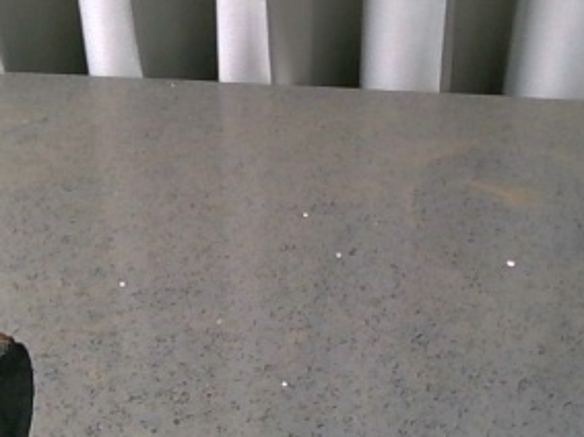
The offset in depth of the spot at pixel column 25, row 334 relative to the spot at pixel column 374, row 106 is -25.5 centimetres.
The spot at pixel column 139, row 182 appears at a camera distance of 60.4 centimetres.
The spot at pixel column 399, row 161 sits 63.5 centimetres from the camera.
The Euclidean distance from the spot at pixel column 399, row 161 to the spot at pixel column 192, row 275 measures 20.6 centimetres.
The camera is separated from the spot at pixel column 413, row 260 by 52.6 centimetres.
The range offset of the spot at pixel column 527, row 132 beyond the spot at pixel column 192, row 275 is 16.8 centimetres.
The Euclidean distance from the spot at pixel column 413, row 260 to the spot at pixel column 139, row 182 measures 21.1 centimetres.
